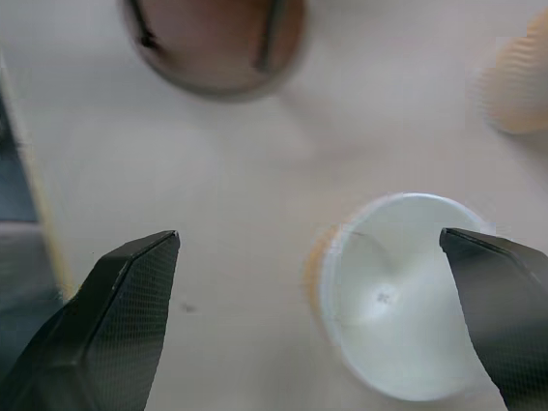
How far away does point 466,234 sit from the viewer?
3.73 inches

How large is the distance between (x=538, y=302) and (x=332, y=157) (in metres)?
0.171

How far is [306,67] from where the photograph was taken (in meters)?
0.234

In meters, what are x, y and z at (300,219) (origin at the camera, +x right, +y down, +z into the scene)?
(0.015, 0.008, 0.223)

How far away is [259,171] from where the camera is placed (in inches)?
8.77

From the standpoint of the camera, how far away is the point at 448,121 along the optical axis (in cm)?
24.7

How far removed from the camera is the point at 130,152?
0.211 meters

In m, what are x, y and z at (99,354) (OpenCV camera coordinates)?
(-0.027, 0.023, 0.060)

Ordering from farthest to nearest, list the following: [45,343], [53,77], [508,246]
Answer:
1. [53,77]
2. [508,246]
3. [45,343]

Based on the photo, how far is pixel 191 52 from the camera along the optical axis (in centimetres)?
22.0

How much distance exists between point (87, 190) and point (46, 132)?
3.9cm

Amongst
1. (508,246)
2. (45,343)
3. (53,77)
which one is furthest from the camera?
(53,77)

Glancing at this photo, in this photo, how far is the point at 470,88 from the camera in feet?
0.827

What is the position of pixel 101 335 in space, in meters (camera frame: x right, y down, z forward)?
(-0.027, 0.021, 0.061)

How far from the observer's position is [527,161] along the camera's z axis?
25.2 centimetres

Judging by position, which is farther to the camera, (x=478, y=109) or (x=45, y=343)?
(x=478, y=109)

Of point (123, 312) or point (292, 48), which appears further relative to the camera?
point (292, 48)

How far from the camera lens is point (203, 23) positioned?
223 mm

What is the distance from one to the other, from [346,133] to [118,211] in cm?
14.0

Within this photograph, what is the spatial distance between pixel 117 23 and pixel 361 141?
158 millimetres

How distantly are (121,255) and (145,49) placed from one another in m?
0.176

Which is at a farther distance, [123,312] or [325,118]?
[325,118]

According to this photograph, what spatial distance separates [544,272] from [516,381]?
2.2cm
